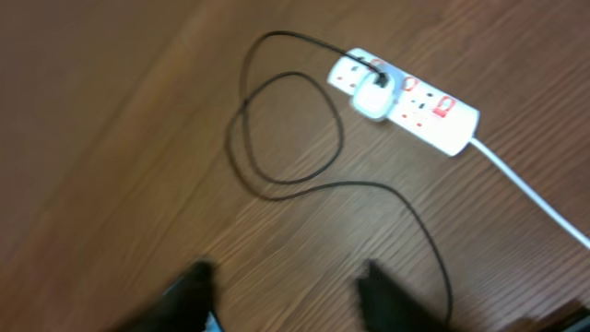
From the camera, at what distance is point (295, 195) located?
1.577ft

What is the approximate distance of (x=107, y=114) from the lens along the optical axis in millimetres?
656

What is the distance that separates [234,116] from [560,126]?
467 millimetres

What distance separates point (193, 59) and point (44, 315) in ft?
2.286

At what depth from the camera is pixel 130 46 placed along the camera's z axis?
0.575 m

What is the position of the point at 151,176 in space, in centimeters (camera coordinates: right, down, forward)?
(-28.6, 2.4, 60.7)

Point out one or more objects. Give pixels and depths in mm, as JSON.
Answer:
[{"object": "socket", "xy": [405, 97], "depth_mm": 404}]

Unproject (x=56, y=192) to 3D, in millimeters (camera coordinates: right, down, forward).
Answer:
(-574, 67, 721)

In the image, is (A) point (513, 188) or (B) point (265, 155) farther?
(B) point (265, 155)

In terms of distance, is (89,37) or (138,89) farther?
(138,89)

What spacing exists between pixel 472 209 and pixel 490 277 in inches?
3.35

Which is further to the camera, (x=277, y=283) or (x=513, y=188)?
(x=277, y=283)

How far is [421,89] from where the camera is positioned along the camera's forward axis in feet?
1.309

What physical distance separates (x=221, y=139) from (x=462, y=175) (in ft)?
1.282

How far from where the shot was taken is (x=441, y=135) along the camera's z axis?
385 millimetres

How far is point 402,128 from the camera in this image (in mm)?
427

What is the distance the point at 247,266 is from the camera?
19.88 inches

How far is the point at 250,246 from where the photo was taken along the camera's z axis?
507 mm
